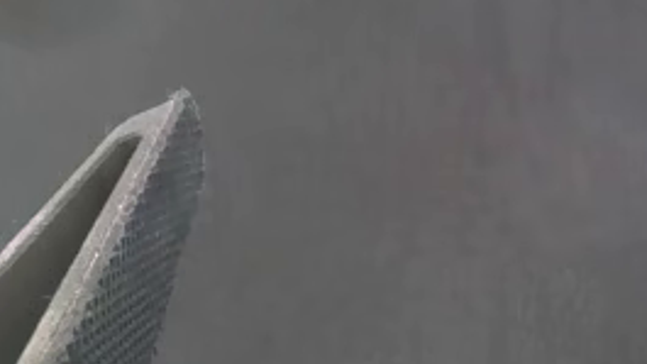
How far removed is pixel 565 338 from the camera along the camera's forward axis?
0.314 meters

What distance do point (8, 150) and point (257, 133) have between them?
116 mm

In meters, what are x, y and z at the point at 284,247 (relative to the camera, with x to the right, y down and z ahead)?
(-0.016, 0.029, 0.352)

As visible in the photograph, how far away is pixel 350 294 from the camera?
335 mm

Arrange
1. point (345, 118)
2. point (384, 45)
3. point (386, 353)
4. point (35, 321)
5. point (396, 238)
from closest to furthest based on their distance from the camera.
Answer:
point (35, 321), point (386, 353), point (396, 238), point (345, 118), point (384, 45)

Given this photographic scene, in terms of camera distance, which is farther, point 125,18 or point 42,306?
point 125,18

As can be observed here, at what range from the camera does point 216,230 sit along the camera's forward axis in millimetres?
360

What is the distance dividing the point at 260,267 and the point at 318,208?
0.130 feet

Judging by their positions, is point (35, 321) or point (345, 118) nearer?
point (35, 321)

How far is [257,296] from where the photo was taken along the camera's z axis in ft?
1.105

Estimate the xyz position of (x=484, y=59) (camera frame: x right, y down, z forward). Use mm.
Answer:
(89, -67, 425)

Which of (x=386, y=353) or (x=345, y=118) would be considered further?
(x=345, y=118)

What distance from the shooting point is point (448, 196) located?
0.365m

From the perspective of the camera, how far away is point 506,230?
1.150 ft

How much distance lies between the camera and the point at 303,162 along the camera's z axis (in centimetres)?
38.3

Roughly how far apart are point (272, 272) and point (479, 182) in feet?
0.346

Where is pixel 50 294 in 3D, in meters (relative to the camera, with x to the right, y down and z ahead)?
(-0.032, 0.013, 0.101)

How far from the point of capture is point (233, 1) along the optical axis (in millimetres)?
467

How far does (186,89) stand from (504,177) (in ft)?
0.553

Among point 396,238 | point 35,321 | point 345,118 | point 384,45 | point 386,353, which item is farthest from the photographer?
point 384,45

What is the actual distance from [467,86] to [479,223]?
0.090m

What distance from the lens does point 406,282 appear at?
33.7 centimetres
